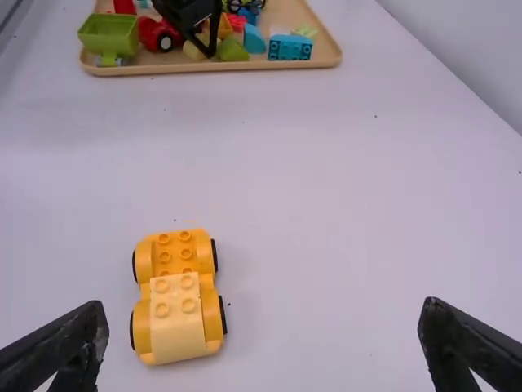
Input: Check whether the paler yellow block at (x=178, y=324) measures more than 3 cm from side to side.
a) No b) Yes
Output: b
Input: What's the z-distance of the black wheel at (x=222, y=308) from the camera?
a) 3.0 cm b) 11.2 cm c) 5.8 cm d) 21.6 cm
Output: d
